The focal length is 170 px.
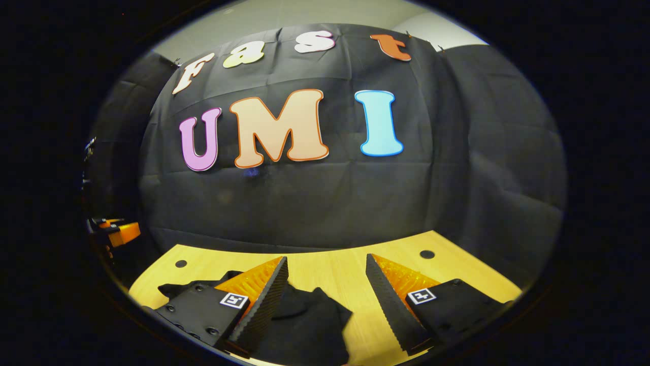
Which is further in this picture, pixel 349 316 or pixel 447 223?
pixel 447 223

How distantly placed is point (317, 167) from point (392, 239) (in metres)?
0.424

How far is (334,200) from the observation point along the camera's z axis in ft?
1.937

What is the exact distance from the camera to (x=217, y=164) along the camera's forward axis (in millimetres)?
581

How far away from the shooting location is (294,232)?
24.68 inches

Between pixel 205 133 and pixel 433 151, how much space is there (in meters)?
0.943

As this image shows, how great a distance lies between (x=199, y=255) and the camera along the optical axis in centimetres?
47.8

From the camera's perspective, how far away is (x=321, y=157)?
22.09 inches

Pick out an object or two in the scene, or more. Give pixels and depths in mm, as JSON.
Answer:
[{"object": "crumpled black garment", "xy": [304, 320], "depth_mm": 247}, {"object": "yellow wooden tabletop", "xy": [325, 272], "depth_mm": 430}]

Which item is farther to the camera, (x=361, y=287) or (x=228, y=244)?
(x=228, y=244)

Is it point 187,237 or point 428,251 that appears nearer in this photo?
point 428,251

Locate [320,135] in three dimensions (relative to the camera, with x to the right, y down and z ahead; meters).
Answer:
(-0.004, -0.246, 0.541)

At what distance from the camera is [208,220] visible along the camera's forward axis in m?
0.639

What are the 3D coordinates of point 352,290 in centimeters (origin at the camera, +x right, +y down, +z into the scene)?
(7.5, 25.2, 34.8)

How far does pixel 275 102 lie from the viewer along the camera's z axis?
50.3cm

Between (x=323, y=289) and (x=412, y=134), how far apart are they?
63.8cm

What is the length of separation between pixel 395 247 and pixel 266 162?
57.0 cm

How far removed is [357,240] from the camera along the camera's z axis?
2.019 ft
